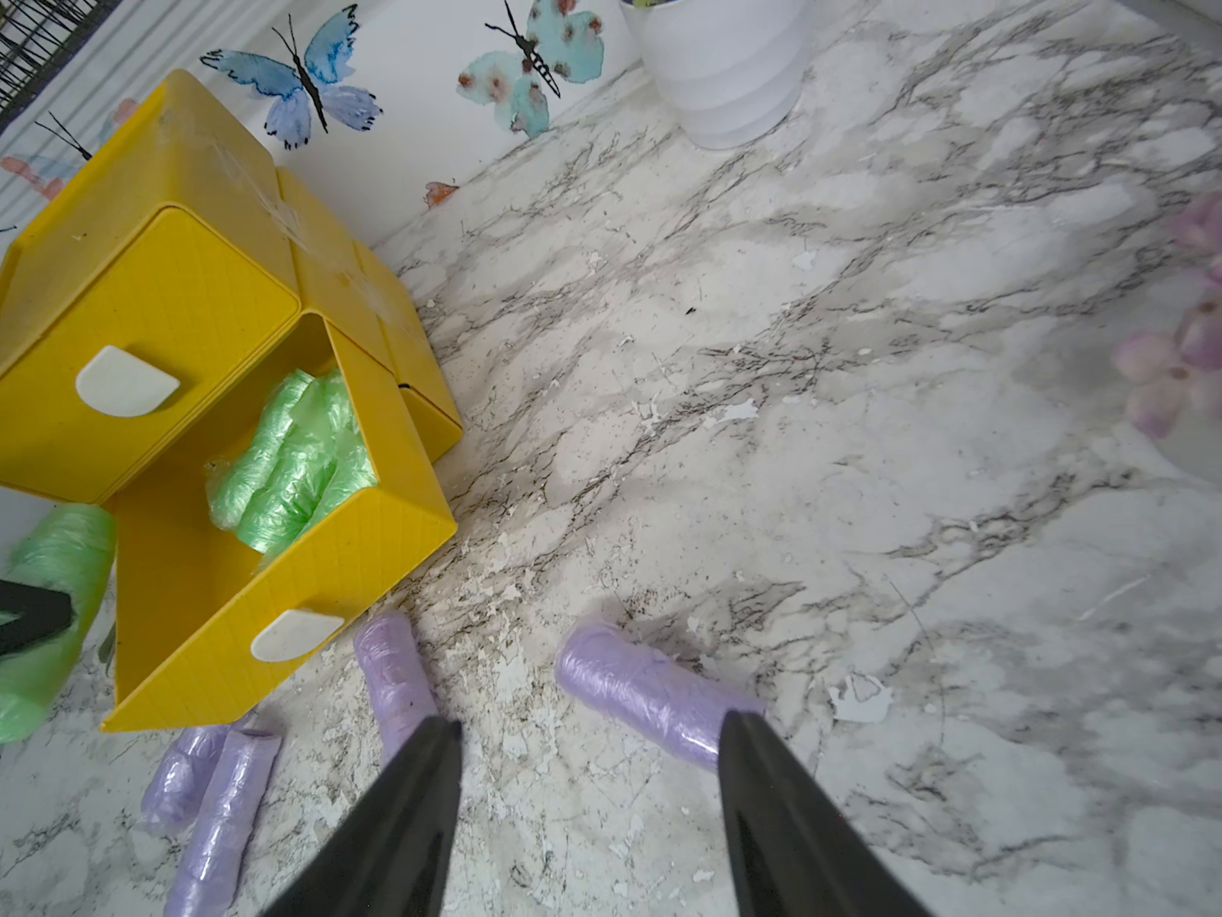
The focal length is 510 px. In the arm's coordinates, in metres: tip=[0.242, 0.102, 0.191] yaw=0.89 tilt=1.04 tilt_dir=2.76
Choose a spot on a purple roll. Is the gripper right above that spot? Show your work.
Purple roll: pixel (620, 676)
Where the gripper would land: (753, 757)
Gap right in the image ~ -0.053 m
Gap up in the image ~ 0.032 m
Image right, in the arm's axes = (cos(yaw), sin(yaw)) = (cos(0.89), sin(0.89)) = (0.629, 0.777)
Image up, in the arm's axes = (-sin(yaw), cos(yaw)) = (-0.777, 0.629)
Move = gap right * image right + gap up * image up = -0.053 * (0.629, 0.777) + 0.032 * (-0.777, 0.629) = (-0.058, -0.021) m
Target = tip + move = (0.242, 0.102) + (-0.058, -0.021) = (0.184, 0.081) m
Distance to move = sqrt((-0.058)**2 + (-0.021)**2) = 0.062 m
Lined up (within 0.02 m)? 0.062 >= 0.02, so no
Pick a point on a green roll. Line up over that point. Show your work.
Green roll: pixel (228, 498)
Where the gripper would land: (753, 757)
Gap right in the image ~ -0.273 m
Gap up in the image ~ 0.127 m
Image right, in the arm's axes = (cos(yaw), sin(yaw)) = (cos(0.89), sin(0.89)) = (0.629, 0.777)
Image up, in the arm's axes = (-sin(yaw), cos(yaw)) = (-0.777, 0.629)
Move = gap right * image right + gap up * image up = -0.273 * (0.629, 0.777) + 0.127 * (-0.777, 0.629) = (-0.270, -0.132) m
Target = tip + move = (0.242, 0.102) + (-0.270, -0.132) = (-0.028, -0.030) m
Distance to move = sqrt((-0.270)**2 + (-0.132)**2) = 0.301 m
Lined up to begin with (within 0.02 m)? 0.301 >= 0.02, so no
